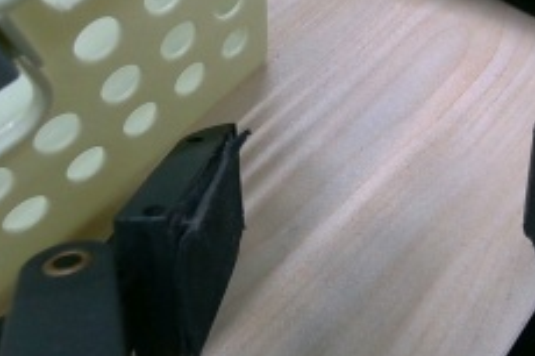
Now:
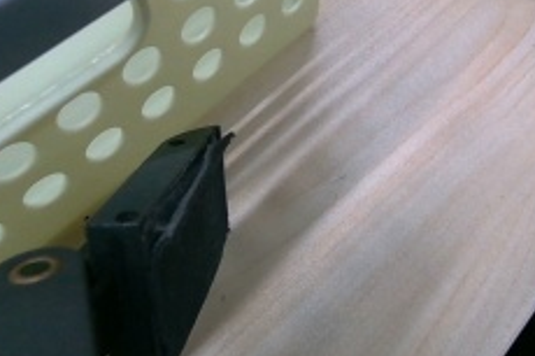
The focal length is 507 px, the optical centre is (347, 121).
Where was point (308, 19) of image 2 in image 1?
[256, 58]
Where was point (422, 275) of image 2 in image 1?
[377, 334]
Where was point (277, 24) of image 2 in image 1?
[220, 68]
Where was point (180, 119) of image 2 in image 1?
[116, 175]
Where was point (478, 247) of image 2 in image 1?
[436, 301]
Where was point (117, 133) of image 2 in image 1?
[39, 202]
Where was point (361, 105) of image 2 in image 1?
[314, 148]
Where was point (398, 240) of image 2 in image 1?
[352, 296]
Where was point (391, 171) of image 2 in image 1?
[345, 219]
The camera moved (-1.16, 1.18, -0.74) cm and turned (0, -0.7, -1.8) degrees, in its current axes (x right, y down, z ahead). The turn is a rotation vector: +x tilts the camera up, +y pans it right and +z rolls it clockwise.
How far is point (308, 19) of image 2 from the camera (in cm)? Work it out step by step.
Match in image 1: (256, 58)
Lens distortion: small
Corrected for the turn = (256, 58) rotated by (0, 0.7, 1.8) degrees = (264, 55)
Disparity in x = 264 - 308 = -44 px
Pixels from centre = 264 - 347 = -83 px
Depth = (focal length × move right - pixels from centre × move ahead) / disparity = (507 × (-1.16) - (-83) × (-0.74)) / (-44) = (-588.12 - 61.42) / (-44) = -649.54 / (-44) = 14.8 cm
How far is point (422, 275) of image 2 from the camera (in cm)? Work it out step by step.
Match in image 1: (377, 334)
Lens distortion: small
Corrected for the turn = (377, 334) rotated by (0, 0.7, 1.8) degrees = (377, 335)
Disparity in y = 335 - 275 = 60 px
Pixels from centre = 335 - 121 = 214 px
Depth = (focal length × move down - pixels from centre × move ahead) / disparity = (507 × 1.18 - 214 × (-0.74)) / 60 = (598.26 - (-158.36)) / 60 = 756.62 / 60 = 12.6 cm
